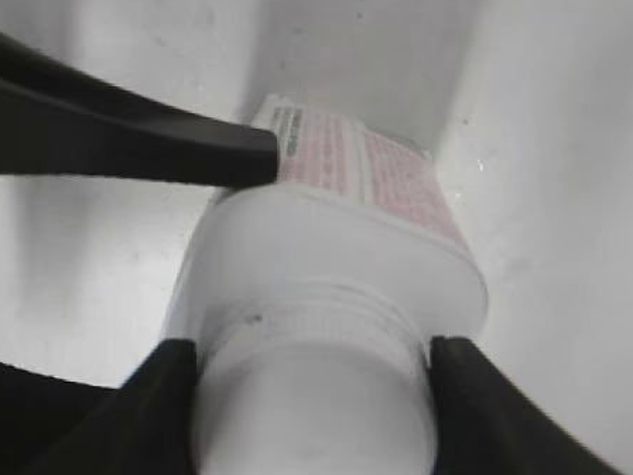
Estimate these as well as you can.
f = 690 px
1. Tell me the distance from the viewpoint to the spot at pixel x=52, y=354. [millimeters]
254 millimetres
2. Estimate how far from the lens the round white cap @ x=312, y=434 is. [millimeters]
105 millimetres
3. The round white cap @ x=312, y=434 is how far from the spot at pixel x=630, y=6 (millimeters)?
156 millimetres
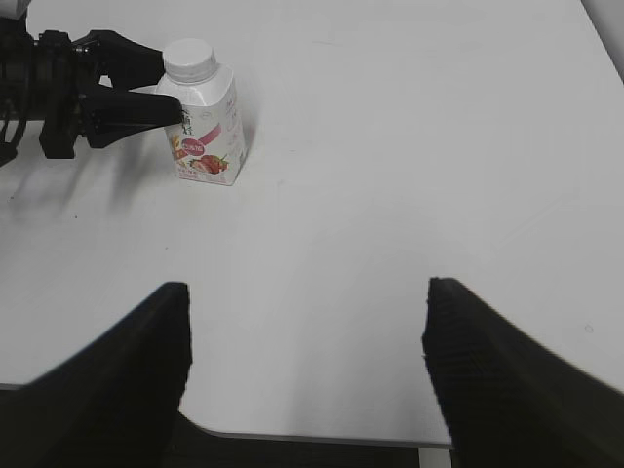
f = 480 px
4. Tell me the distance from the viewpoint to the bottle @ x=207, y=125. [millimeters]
383 millimetres
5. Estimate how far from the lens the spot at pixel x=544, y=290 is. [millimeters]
379 millimetres
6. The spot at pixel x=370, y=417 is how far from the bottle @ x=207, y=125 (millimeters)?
250 millimetres
